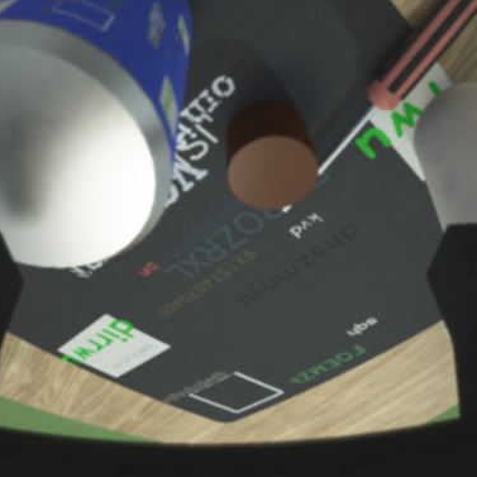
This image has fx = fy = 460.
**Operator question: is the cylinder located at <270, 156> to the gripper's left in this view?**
No

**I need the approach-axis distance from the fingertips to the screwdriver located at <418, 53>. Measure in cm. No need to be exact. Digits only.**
11

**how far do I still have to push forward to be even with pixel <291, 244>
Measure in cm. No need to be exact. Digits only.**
12

